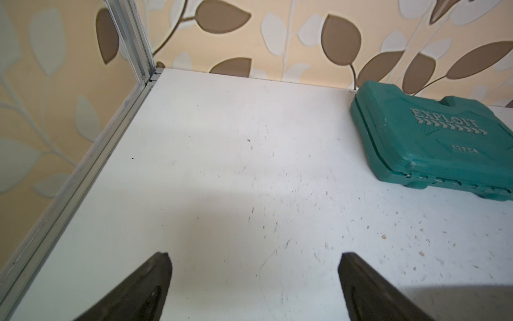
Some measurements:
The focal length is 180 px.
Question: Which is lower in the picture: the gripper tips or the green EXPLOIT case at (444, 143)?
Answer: the gripper tips

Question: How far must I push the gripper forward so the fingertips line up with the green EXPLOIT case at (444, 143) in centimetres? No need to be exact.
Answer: 18

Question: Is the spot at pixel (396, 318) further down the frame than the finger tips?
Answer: yes

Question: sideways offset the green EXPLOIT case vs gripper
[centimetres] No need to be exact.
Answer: 27 right

